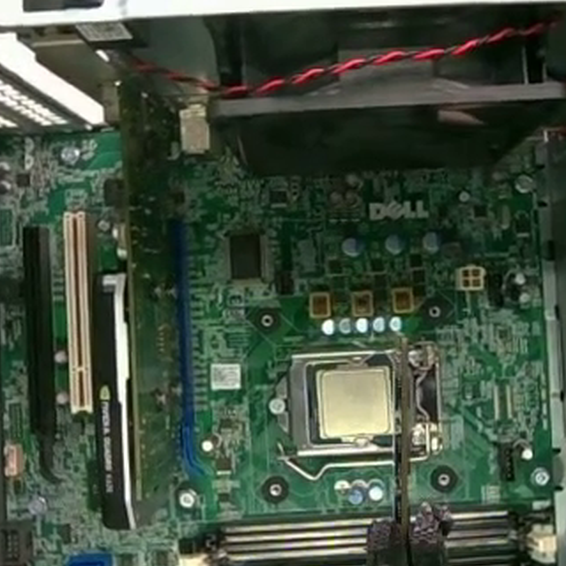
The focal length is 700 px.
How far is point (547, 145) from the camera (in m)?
0.32
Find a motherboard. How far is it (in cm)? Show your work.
Location: (234, 345)
Endpoints: (2, 373), (547, 369)
Size in the image = sqrt((547 - 2)^2 + (373 - 369)^2) = 545 px
Actual size: about 24.3 cm
Depth = focal length * actual size / size in the image = 700 * 24.3 / 545 = 31.2 cm
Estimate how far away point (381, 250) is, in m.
0.32
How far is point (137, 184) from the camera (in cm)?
25.1
